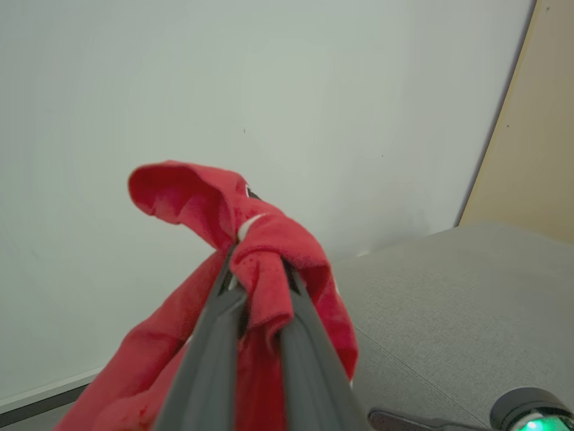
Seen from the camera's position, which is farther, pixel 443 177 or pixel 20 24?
pixel 443 177

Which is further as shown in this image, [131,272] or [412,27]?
[412,27]

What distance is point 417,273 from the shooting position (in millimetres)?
688

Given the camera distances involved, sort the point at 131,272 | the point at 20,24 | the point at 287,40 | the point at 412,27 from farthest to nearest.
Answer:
the point at 412,27 > the point at 287,40 > the point at 131,272 > the point at 20,24

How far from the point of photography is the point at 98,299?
0.55 metres

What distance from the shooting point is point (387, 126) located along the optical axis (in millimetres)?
999

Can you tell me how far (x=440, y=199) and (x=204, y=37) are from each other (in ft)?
4.16

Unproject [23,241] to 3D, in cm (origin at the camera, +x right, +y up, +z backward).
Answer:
(-44.6, -4.3, -43.6)

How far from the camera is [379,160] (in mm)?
1034

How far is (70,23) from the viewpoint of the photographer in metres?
0.41

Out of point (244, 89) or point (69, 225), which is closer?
point (69, 225)

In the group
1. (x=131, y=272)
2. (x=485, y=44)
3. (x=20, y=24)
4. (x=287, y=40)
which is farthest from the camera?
(x=485, y=44)

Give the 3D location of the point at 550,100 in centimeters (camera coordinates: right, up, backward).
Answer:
(100.8, 44.0, -121.0)

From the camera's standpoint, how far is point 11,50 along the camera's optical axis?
367 millimetres

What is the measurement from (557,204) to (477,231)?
611 millimetres

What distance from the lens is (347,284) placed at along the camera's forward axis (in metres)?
0.63

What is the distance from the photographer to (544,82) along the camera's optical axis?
48.15 inches

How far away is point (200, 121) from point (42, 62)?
273mm

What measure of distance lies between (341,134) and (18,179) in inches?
30.01

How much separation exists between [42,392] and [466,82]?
1661 mm

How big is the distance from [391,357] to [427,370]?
2.02 inches

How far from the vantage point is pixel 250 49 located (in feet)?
2.03

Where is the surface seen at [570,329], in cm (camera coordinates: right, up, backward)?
(48.4, -19.6, -52.6)
